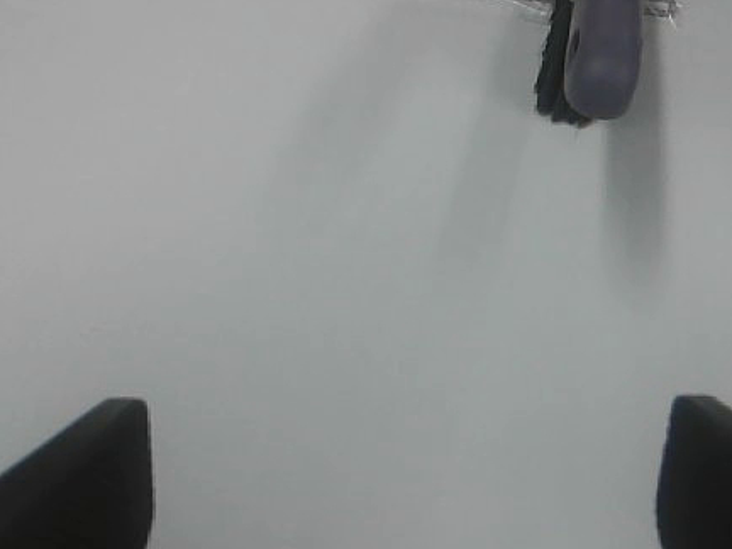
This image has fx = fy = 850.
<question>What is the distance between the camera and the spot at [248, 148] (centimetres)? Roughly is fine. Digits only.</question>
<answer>47</answer>
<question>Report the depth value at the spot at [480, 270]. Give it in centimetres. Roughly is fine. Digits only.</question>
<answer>42</answer>
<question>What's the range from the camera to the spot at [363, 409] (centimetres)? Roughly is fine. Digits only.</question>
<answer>38</answer>
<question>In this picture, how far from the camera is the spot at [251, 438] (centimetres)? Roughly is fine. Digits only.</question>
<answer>37</answer>
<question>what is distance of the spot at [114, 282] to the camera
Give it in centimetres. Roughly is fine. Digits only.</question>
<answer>42</answer>
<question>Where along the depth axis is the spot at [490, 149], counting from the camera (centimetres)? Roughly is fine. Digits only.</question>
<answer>47</answer>
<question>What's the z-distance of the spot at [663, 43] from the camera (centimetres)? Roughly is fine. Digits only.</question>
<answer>53</answer>
